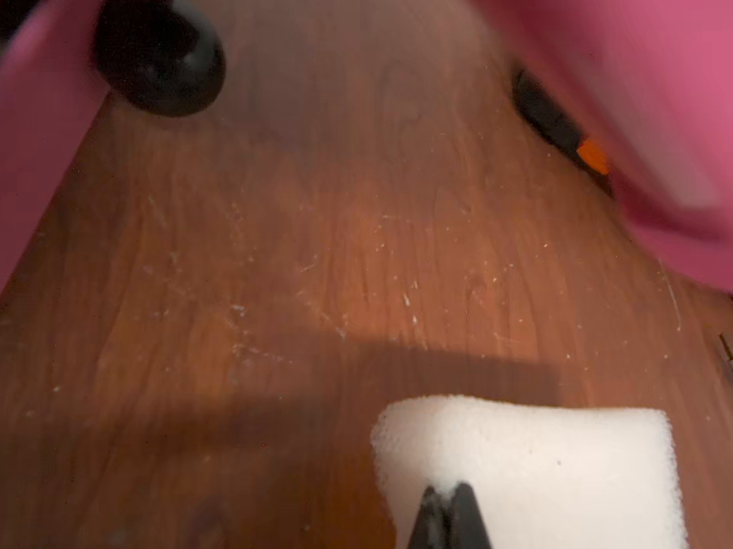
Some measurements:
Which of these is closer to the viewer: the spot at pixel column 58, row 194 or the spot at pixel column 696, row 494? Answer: The spot at pixel column 58, row 194 and the spot at pixel column 696, row 494 differ in depth, and the closer of them is the spot at pixel column 58, row 194.
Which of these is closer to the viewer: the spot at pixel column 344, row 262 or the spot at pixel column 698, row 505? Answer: The spot at pixel column 344, row 262 and the spot at pixel column 698, row 505 differ in depth, and the closer of them is the spot at pixel column 344, row 262.
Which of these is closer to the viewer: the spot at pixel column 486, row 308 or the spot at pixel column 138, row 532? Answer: The spot at pixel column 486, row 308 and the spot at pixel column 138, row 532 differ in depth, and the closer of them is the spot at pixel column 138, row 532.
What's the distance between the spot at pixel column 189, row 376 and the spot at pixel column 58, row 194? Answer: Between the spot at pixel column 189, row 376 and the spot at pixel column 58, row 194, the distance is 60 millimeters.
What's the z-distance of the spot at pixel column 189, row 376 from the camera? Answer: The image puts the spot at pixel column 189, row 376 at a depth of 132 millimeters.
